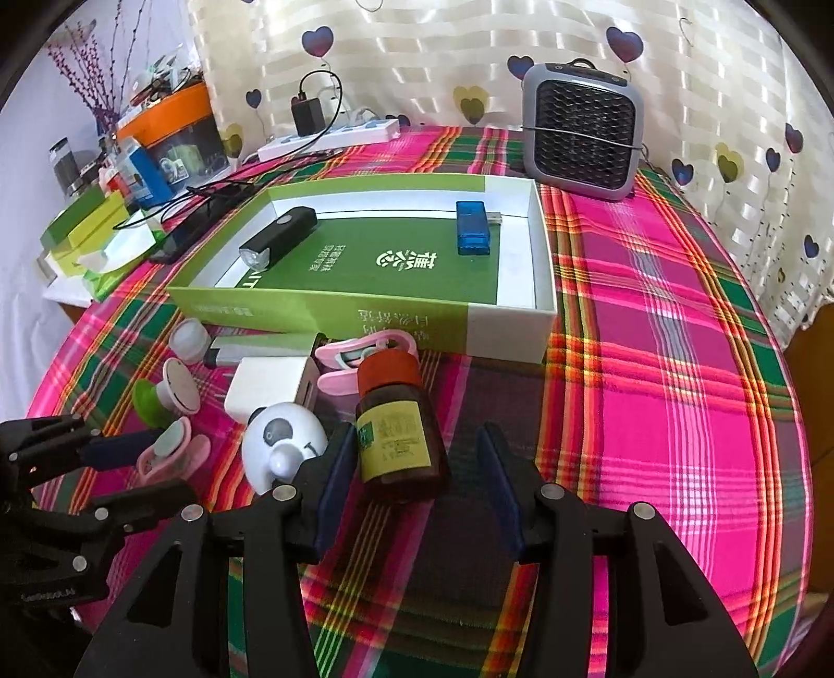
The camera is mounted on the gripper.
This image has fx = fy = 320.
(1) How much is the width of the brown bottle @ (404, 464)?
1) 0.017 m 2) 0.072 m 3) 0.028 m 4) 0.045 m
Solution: 3)
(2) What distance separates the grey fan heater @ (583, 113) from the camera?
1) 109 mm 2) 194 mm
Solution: 2)
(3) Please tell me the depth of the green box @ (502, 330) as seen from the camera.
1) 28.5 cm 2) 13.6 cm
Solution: 2)
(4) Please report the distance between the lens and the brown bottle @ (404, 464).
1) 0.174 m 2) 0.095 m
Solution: 2)
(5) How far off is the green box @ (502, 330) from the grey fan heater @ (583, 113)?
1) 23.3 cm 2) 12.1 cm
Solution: 1)
